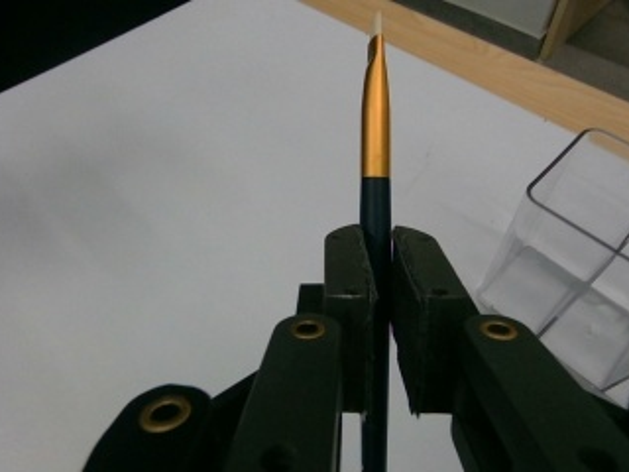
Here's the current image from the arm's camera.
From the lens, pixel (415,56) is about 44.1 centimeters away.
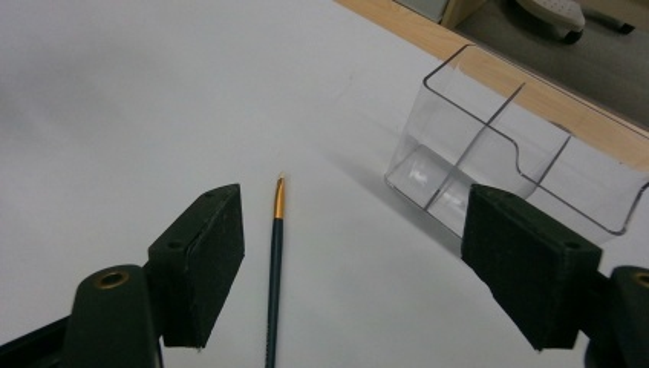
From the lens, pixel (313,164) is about 27.7 centimeters away.
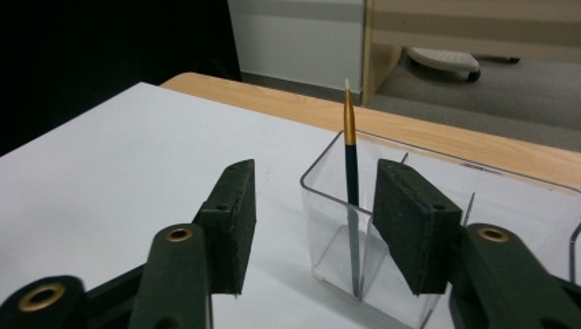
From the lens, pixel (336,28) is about 134.8 centimeters away.
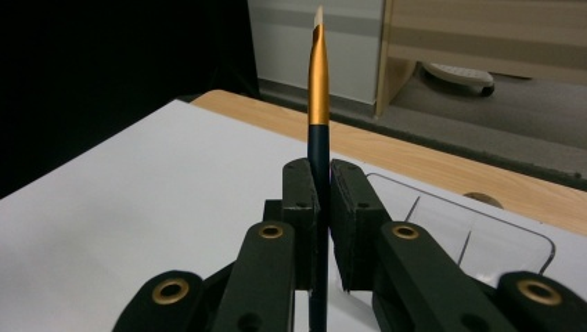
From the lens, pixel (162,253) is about 32.7 centimeters away.
